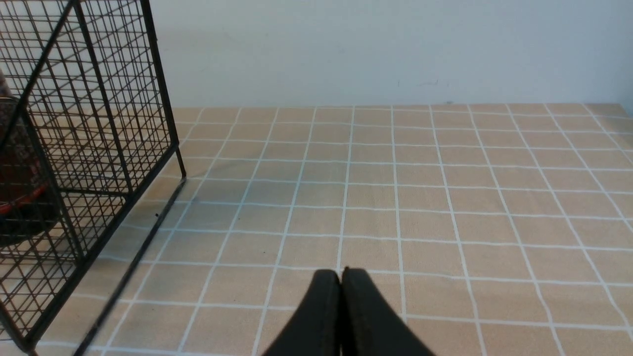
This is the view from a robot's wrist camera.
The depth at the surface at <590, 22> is 525 mm.
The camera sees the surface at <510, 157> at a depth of 485 mm.
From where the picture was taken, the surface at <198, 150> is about 517 mm away.
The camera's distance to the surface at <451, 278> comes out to 347 mm.
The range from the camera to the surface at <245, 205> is 429 mm.
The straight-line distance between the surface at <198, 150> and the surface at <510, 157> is 347 mm.
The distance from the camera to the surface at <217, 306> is 331 mm.
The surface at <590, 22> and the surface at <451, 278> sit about 382 mm from each other.
